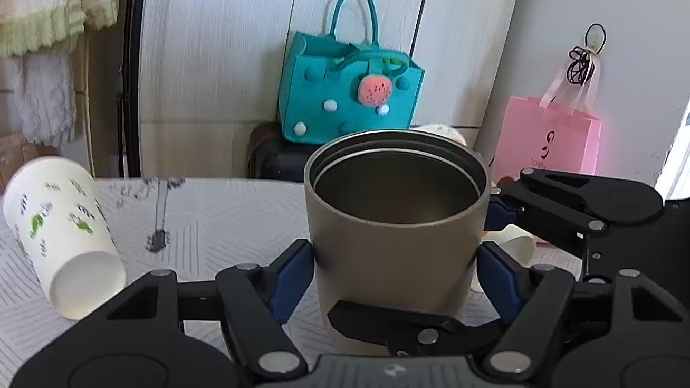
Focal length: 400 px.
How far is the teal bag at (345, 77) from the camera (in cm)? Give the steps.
True size ≈ 26.9 cm
Endpoints: (280, 122), (388, 49)
Size in pixels = √((388 − 280)² + (122 − 49)²) = 130 px
Depth = focal length × true size ÷ size in pixels = 400 × 26.9 ÷ 130 = 82.8 cm
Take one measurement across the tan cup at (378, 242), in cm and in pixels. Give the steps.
True size ≈ 6.1 cm
Endpoints: (315, 250), (482, 229)
Size in pixels = √((482 − 315)² + (250 − 229)²) = 168 px
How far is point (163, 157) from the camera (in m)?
0.850
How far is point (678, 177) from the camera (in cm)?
77.5
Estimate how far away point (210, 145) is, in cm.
89.8
